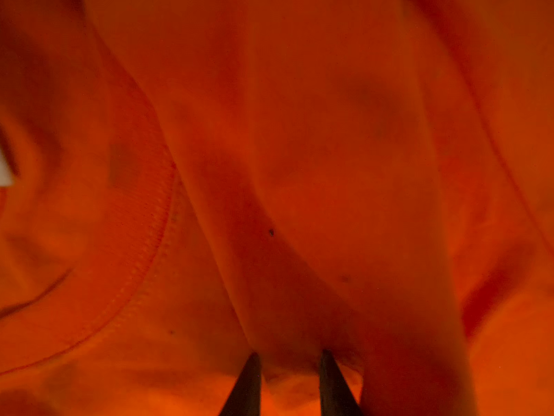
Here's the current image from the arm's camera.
(1) In terms of distance from the camera, does point column 44, row 106 exceed point column 189, row 403?
a: No
b: Yes
Solution: a
(2) What's the length of the vector from point column 399, row 66 to point column 207, row 306?
a: 10.3 cm
b: 1.3 cm
c: 2.6 cm
d: 5.2 cm
Solution: a
(3) So how far away from us is point column 156, row 235 in this picture?
a: 8.4 cm
b: 15.7 cm
Solution: a
(4) I want to know how far point column 294, row 392 is from the camera.
a: 14.7 cm
b: 9.6 cm
Solution: b
